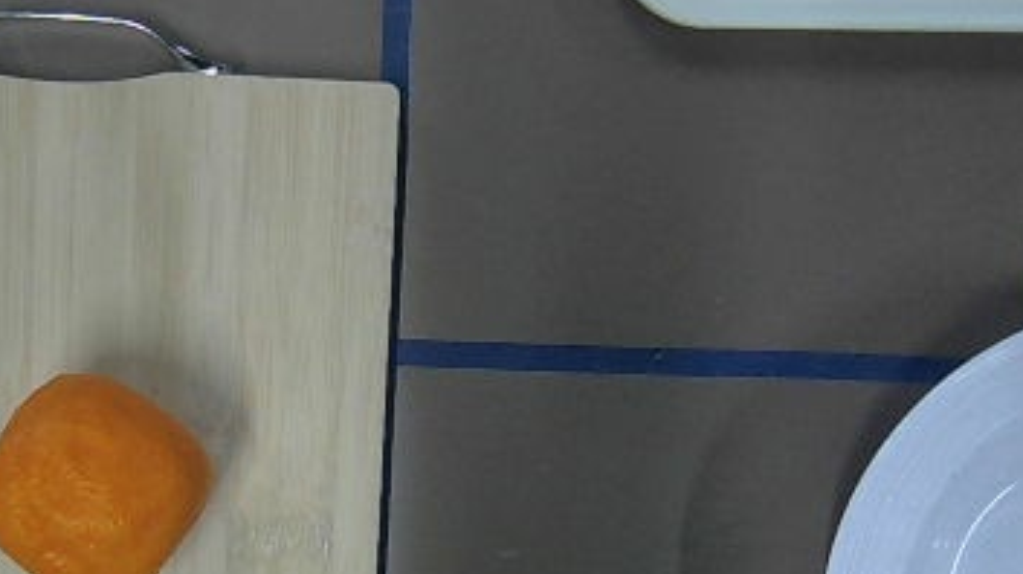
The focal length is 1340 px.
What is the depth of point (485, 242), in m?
0.486
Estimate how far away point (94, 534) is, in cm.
42.8
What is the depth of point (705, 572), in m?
0.504
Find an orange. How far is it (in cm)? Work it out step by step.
Location: (97, 482)
Edges: (30, 573), (149, 402)
Apparent span = sqrt((149 - 30)^2 + (573 - 402)^2) = 208 px
True span: about 6.8 cm
Depth = focal length * true span / apparent span = 1340 * 6.8 / 208 = 43.8 cm
